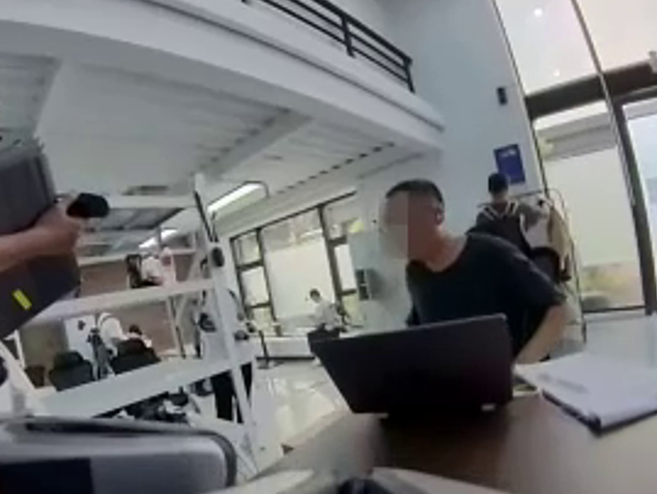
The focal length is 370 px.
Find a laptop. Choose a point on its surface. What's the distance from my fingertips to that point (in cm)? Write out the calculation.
Where the fingertips would meet: pixel (335, 456), depth ≈ 10.7 cm
Laptop: pixel (455, 365), depth ≈ 54.4 cm
Ahead = object depth - fingertip depth = 54.4 - 10.7 = 43.7 cm
Right of the fingertips ≈ 15.5 cm
Down from the fingertips ≈ 7.3 cm
Distance = √(ahead² + right² + down²) = √(43.7² + 15.5² + 7.3²) = 46.9 cm
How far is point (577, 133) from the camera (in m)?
3.504
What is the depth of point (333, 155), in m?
4.181
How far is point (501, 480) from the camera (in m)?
0.408
